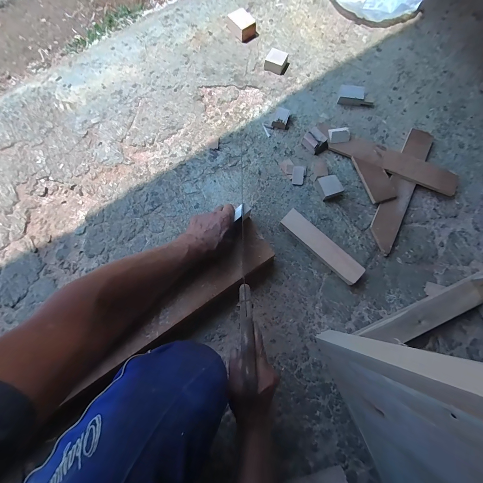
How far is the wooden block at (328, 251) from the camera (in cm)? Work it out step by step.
Opposite edges: (286, 214), (359, 279)
Real span ≈ 23.8 cm
Span in the image = √((359 - 286)² + (279 - 214)²) = 98 px
Focal length ≈ 250 px
Depth = focal length · real span / span in the image = 250 · 23.8 / 98 = 60.7 cm
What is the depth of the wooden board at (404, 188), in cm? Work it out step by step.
Opposite edges: (422, 130), (377, 246)
Real span ≈ 32.2 cm
Span in the image = √((422 - 377)² + (246 - 130)²) = 124 px
Depth = focal length · real span / span in the image = 250 · 32.2 / 124 = 64.9 cm
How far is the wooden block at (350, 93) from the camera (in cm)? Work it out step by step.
Opposite edges: (338, 95), (364, 95)
Real span ≈ 7.4 cm
Span in the image = 364 - 338 = 26 px
Depth = focal length · real span / span in the image = 250 · 7.4 / 26 = 71.2 cm
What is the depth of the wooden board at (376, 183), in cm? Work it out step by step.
Opposite edges: (353, 156), (377, 204)
Real span ≈ 13.8 cm
Span in the image = √((377 - 353)² + (204 - 156)²) = 54 px
Depth = focal length · real span / span in the image = 250 · 13.8 / 54 = 63.9 cm
